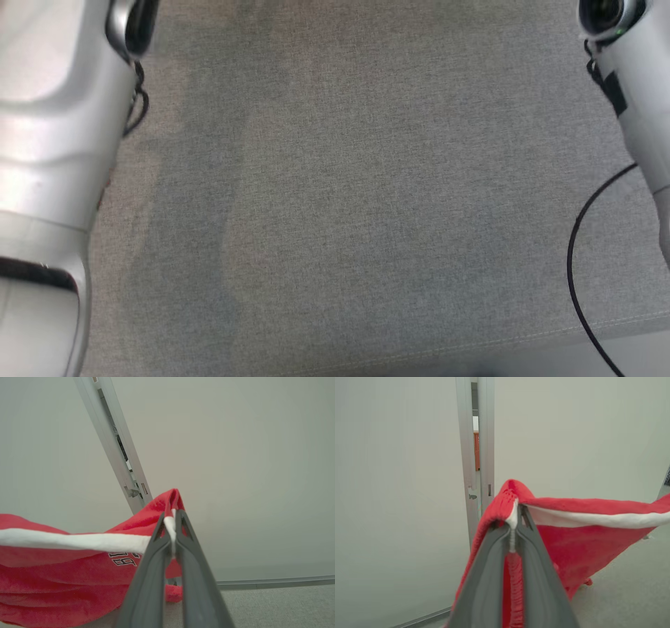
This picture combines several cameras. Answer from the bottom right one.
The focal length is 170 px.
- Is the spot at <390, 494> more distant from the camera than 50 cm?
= No
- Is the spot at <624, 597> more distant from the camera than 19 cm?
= Yes
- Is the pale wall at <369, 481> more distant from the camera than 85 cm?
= No
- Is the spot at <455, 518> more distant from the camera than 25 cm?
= Yes
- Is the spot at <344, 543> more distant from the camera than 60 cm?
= No
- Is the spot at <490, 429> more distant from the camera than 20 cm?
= Yes
